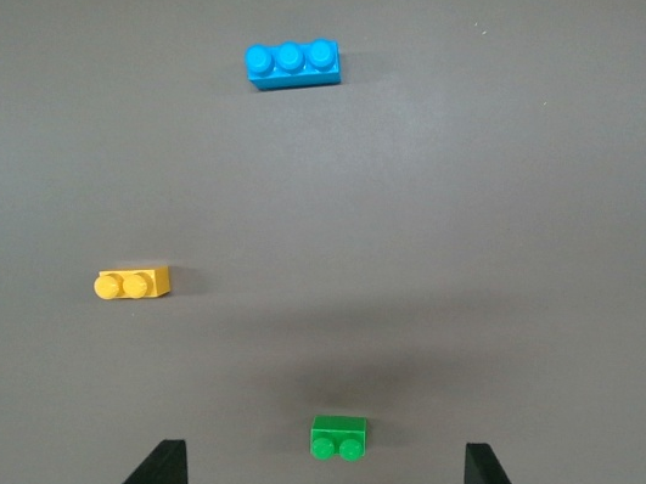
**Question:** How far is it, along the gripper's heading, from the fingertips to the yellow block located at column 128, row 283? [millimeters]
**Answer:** 343 millimeters.

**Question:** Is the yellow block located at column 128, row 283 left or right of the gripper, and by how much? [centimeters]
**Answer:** Left by 23.7 centimeters.

